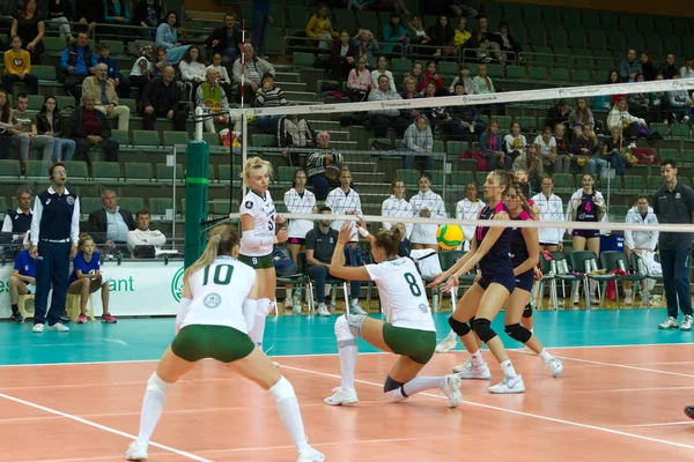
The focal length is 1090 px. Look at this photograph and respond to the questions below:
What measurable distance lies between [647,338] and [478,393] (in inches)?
217

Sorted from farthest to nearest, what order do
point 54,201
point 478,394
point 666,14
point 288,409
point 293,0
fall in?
point 666,14 > point 293,0 > point 54,201 > point 478,394 > point 288,409

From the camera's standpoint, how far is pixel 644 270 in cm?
1825

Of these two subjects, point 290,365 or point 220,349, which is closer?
point 220,349

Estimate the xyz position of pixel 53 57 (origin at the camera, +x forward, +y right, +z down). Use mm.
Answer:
(19797, -5318, -3157)

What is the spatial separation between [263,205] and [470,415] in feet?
10.5

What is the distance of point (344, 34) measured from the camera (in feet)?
71.8

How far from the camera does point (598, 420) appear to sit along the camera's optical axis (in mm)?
7973

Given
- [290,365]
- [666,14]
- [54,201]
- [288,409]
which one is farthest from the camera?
[666,14]

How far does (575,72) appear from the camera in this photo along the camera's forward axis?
25.3 meters

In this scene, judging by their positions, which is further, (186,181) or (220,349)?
(186,181)

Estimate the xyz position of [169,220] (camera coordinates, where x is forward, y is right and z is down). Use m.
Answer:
(16.42, -2.67, -0.17)

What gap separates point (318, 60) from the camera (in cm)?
2234

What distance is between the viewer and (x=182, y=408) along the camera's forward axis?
8.31 metres

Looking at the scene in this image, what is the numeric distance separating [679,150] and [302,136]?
242 inches

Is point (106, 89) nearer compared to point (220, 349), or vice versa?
point (220, 349)

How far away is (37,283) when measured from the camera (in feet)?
45.4

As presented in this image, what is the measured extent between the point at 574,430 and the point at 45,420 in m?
3.69

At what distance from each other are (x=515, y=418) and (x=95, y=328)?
7667mm

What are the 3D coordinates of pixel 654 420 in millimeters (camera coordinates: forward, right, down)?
(8039, 2262, 1401)

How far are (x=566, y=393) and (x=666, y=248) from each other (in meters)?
6.09

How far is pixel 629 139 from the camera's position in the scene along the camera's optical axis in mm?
16516

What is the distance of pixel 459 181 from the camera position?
1675 cm
